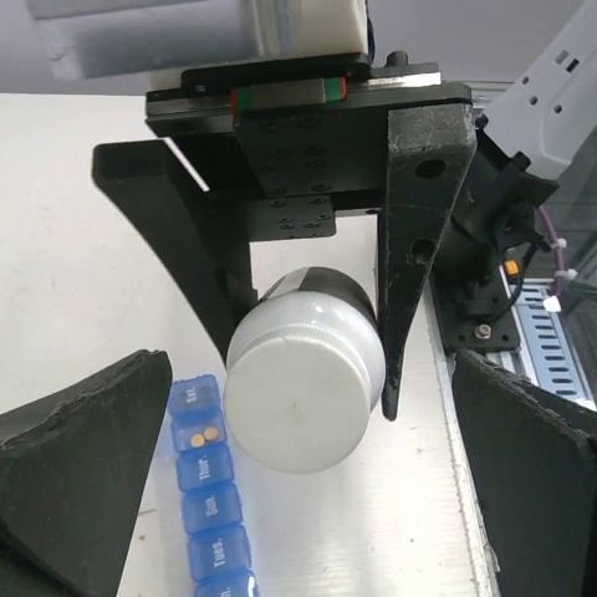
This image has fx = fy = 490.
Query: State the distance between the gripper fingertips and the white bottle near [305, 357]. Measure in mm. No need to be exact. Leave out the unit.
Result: 25
